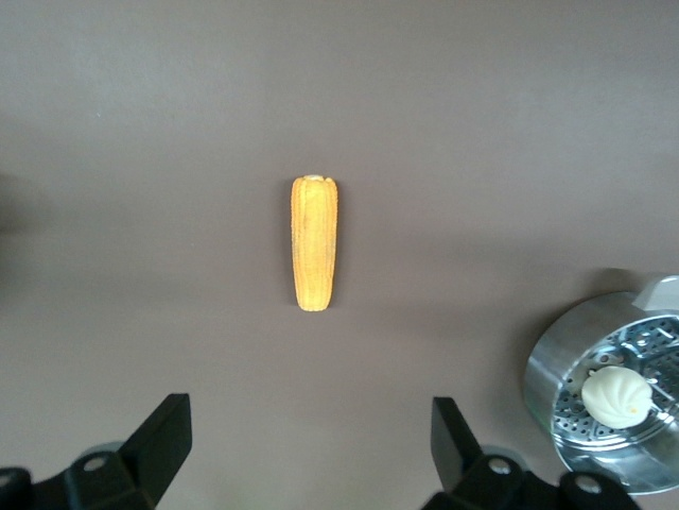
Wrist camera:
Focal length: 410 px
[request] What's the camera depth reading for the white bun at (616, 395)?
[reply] Somewhere near 50.1 centimeters.
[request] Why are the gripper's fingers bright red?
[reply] The gripper's fingers are black, not red.
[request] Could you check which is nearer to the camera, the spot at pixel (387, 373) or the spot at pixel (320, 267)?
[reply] It's the spot at pixel (320, 267).
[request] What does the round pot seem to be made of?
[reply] Shiny metal, likely steel
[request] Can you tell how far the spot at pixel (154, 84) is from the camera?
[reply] 44.3 centimeters from the camera.
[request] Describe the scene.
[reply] A yellow ear of corn lies on a plain grey surface. At the right edge is a round metal pot with a perforated bottom, holding a white swirled item that looks like a bun. Two black gripper fingers reach in from the bottom of the view.
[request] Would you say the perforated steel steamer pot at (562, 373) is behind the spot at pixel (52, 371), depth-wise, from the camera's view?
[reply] No
